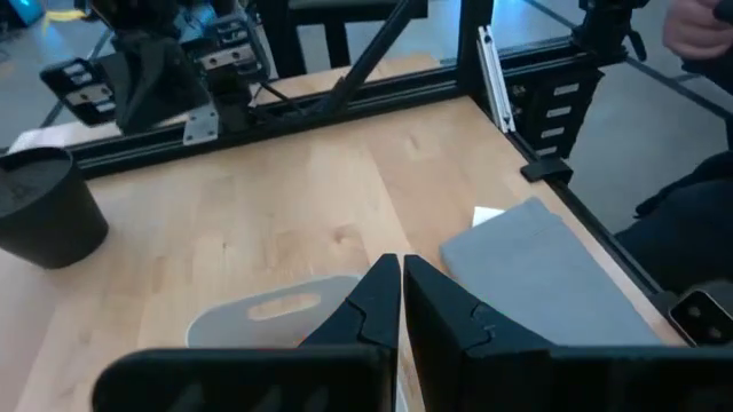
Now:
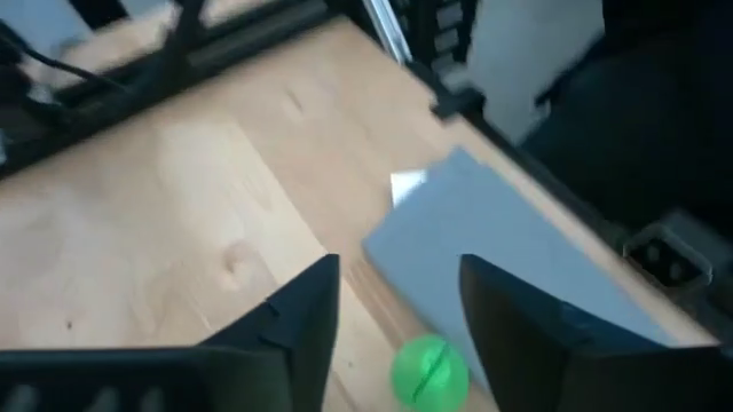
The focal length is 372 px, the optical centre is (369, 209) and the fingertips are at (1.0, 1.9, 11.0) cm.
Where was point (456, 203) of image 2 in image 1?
[523, 236]
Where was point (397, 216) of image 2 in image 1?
[472, 235]
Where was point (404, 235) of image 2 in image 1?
[475, 248]
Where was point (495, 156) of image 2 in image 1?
[568, 213]
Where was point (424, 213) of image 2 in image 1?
[495, 237]
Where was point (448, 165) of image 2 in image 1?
[523, 207]
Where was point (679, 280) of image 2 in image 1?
[717, 341]
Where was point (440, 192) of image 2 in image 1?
[512, 226]
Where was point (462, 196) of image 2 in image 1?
[529, 232]
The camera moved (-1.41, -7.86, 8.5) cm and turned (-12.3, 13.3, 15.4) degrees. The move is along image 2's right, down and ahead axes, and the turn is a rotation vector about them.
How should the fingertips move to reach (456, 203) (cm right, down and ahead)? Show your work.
Same point in image 1: (523, 236)
Lens distortion: small
Without the rotation = (523, 236) rotated by (12.3, -13.3, -15.4) degrees = (423, 128)
Disparity in y = 128 - 203 = -75 px
Pixels from centre = 128 - 209 = -81 px
Depth = (focal length × move down - pixels from centre × move ahead) / disparity = (372 × (-7.86) - (-81) × 8.5) / (-75) = (-2923.92 - (-688.5)) / (-75) = -2235.42 / (-75) = 29.8 cm
Right of the camera = (x - centre x) × depth / focal length = (456 - 369) × 29.8 / 372 = 7.0 cm
Down from the camera = (y - centre y) × depth / focal length = (203 - 209) × 29.8 / 372 = -0.5 cm
From the fingertips = (right, down, depth) - fingertips = (7.0, -0.5, 29.8) - (1.0, 1.9, 11.0) = (6.0, -2.4, 18.8) cm
Would the fingertips close on that exact spot? no
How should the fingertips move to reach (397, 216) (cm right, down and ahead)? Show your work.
Same point in image 1: (472, 235)
Lens distortion: small
Without the rotation = (472, 235) rotated by (12.3, -13.3, -15.4) degrees = (377, 139)
Disparity in y = 139 - 216 = -77 px
Pixels from centre = 139 - 209 = -70 px
Depth = (focal length × move down - pixels from centre × move ahead) / disparity = (372 × (-7.86) - (-70) × 8.5) / (-77) = (-2923.92 - (-595)) / (-77) = -2328.92 / (-77) = 30.2 cm
Right of the camera = (x - centre x) × depth / focal length = (397 - 369) × 30.2 / 372 = 2.3 cm
Down from the camera = (y - centre y) × depth / focal length = (216 - 209) × 30.2 / 372 = 0.6 cm
From the fingertips = (right, down, depth) - fingertips = (2.3, 0.6, 30.2) - (1.0, 1.9, 11.0) = (1.3, -1.3, 19.2) cm
Would the fingertips close on that exact spot? no
